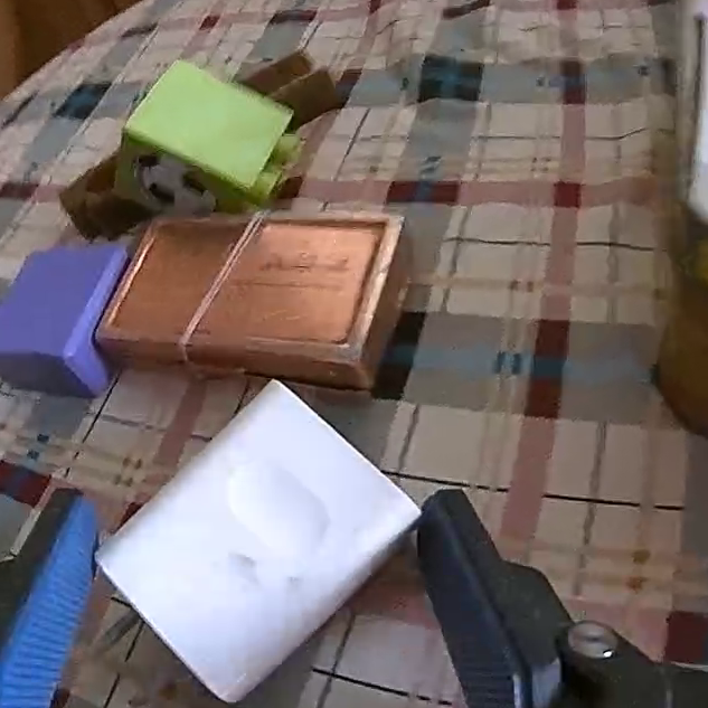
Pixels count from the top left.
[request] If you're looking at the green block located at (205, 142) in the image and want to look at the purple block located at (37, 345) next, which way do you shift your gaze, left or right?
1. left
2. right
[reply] 1
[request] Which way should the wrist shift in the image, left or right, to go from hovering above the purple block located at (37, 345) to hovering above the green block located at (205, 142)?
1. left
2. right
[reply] 2
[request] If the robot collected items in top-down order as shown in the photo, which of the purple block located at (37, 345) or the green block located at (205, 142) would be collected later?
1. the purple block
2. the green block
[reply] 1
